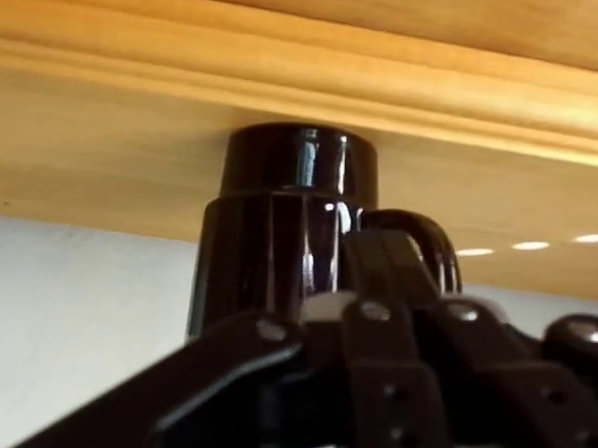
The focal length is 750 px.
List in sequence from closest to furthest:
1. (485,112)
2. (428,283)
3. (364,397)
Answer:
1. (364,397)
2. (428,283)
3. (485,112)

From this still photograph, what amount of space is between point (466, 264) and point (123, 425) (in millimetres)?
384

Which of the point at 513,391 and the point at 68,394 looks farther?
the point at 68,394

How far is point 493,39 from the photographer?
28.5cm

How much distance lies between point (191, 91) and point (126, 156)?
78mm

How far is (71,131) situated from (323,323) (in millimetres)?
194

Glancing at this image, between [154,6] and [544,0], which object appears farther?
[544,0]

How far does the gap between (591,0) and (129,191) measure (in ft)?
0.728

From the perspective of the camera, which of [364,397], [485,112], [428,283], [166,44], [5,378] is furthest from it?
[5,378]

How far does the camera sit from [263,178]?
263mm

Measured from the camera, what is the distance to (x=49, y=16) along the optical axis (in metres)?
0.233

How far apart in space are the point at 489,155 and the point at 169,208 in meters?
0.179

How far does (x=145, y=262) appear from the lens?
1.580 ft

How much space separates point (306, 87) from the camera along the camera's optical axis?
25.5 cm

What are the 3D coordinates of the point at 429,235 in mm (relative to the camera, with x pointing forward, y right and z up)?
(240, 41, -3)

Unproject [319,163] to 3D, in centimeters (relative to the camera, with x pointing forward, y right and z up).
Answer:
(26.5, 0.7, 2.2)

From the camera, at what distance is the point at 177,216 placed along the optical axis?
412 millimetres

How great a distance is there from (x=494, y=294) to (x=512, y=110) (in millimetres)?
273

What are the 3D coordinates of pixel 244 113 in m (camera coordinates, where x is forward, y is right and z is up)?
(0.262, -0.019, 0.039)

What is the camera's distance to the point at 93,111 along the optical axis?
270mm

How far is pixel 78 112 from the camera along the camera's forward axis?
0.274m

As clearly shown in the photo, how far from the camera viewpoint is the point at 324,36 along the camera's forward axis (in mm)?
263

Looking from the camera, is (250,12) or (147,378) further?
(250,12)
